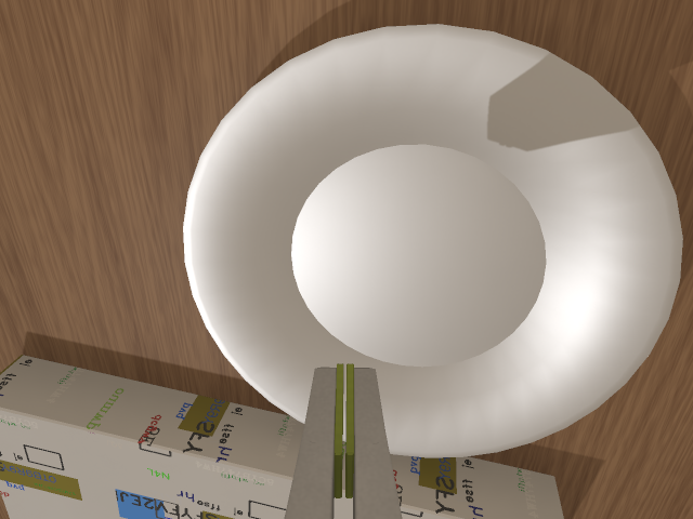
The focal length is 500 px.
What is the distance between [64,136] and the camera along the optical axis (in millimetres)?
177

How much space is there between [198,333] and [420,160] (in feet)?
0.393

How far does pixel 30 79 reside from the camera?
0.169 m

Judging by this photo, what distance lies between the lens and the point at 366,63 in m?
0.133

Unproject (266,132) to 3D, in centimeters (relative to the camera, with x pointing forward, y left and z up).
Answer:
(14.8, 2.4, 3.8)

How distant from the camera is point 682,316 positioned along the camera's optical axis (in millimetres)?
168

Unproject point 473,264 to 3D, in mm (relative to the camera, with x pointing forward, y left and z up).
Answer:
(168, -43, -2)

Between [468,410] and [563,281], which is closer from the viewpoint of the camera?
[563,281]

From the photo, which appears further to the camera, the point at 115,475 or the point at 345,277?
the point at 115,475

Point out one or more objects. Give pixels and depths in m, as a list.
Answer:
- plate [435,236]: 0.166 m

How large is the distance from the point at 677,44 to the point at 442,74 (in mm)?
63

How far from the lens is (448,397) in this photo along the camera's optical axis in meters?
0.190

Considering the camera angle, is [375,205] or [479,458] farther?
[479,458]

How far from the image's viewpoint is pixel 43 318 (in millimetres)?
222

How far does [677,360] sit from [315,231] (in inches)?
5.36

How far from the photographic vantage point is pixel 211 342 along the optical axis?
0.693 ft

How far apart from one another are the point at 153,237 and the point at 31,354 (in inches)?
4.00

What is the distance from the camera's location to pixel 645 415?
19.0cm
